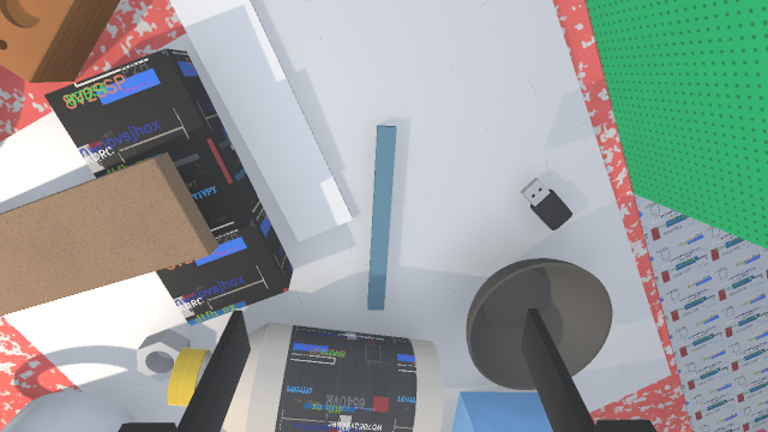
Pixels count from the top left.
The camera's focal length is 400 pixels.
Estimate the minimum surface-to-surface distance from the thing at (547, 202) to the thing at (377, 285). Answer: Roughly 7.7 centimetres.
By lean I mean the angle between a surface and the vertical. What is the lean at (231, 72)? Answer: Roughly 90°.
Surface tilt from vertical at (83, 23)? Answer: Roughly 0°.
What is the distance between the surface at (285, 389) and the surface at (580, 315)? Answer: Roughly 18.0 centimetres.
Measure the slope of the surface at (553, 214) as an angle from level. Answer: Roughly 1°.
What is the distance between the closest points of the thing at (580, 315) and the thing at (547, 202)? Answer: Roughly 2.0 centimetres.
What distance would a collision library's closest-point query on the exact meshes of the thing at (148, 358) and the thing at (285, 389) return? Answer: Roughly 0.7 centimetres.
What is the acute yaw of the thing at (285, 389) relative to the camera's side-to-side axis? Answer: Roughly 12°.
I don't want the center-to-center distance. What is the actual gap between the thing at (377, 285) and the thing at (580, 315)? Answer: Roughly 5.2 centimetres.
